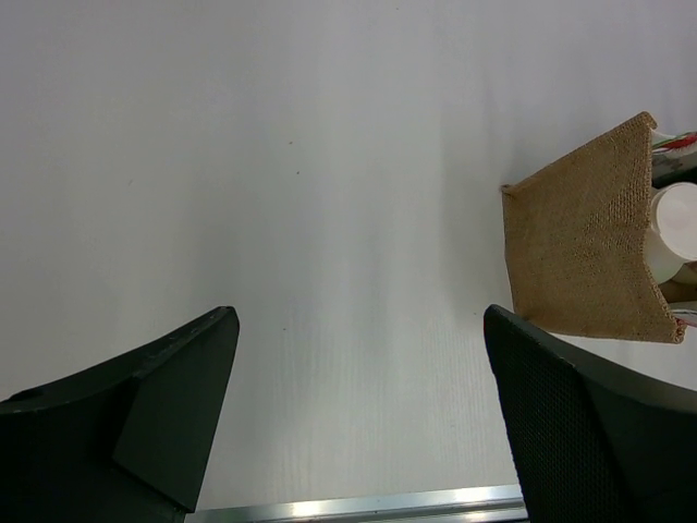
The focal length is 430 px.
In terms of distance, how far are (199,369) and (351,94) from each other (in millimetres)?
331

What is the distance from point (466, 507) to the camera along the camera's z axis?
35.7 centimetres

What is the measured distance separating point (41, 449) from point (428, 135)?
38.2cm

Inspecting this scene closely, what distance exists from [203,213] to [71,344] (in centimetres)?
14.4

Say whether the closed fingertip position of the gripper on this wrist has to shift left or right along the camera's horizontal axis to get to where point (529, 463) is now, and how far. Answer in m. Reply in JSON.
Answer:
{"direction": "right", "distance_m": 0.044}

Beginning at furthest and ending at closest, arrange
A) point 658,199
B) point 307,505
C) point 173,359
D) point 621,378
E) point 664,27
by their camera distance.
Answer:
point 664,27
point 307,505
point 658,199
point 173,359
point 621,378

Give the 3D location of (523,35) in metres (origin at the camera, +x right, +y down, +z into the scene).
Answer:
(0.171, -0.229, 0.426)

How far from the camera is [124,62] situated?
36.3 centimetres

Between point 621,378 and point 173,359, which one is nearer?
point 621,378

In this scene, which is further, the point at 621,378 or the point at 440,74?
the point at 440,74

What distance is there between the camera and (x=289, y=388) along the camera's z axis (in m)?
0.349

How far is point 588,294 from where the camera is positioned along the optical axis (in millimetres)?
295

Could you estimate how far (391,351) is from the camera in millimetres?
365

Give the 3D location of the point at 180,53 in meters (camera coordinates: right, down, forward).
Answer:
(-0.153, -0.184, 0.372)

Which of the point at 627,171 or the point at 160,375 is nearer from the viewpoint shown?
the point at 160,375

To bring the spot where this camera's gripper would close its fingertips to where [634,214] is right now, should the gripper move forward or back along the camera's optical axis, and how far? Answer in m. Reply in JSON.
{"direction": "forward", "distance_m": 0.099}

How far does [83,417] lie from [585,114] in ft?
1.580

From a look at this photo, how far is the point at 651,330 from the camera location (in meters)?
0.243

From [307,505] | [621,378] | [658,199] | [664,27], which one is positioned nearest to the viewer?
[621,378]

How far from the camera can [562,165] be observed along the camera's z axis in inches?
12.55

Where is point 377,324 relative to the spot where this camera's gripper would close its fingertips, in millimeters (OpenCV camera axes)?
(19, 34, 217)

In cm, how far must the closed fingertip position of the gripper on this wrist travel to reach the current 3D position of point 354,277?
21.9

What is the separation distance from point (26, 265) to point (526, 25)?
1.661 feet

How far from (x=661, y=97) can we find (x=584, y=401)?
0.496 metres

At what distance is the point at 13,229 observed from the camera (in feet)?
1.094

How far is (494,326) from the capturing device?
13.7cm

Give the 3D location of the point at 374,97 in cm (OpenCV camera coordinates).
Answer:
(1.8, -15.3, 39.3)
